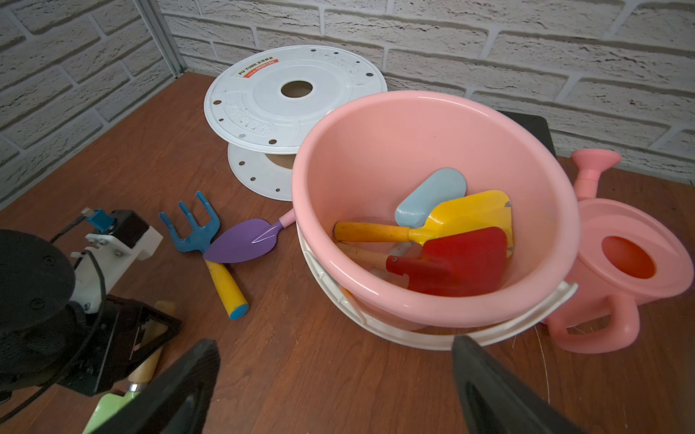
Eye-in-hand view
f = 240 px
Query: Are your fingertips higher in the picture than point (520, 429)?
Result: Yes.
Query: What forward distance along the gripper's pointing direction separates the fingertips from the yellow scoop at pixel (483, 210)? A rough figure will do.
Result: Approximately 15 centimeters.
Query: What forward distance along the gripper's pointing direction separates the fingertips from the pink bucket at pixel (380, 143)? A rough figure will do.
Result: Approximately 23 centimeters.
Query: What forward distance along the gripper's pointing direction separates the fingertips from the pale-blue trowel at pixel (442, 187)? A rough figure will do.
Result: Approximately 21 centimeters.
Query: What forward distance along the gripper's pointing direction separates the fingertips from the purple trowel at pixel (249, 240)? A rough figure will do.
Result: Approximately 25 centimeters.
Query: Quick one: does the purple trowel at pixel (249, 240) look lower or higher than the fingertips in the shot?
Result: In the shot, the purple trowel at pixel (249, 240) appears higher than the fingertips.
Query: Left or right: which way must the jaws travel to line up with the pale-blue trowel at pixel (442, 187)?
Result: Right, no doubt.
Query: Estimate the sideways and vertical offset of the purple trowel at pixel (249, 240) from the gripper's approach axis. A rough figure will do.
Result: Move 13 centimeters to the left and 11 centimeters down.
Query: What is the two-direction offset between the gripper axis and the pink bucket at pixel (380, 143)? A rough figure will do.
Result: To line the gripper up with the pink bucket at pixel (380, 143) in its own frame, it should move 5 centimeters to the right and 3 centimeters up.
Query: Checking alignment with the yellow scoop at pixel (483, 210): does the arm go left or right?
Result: From what I can see, right.
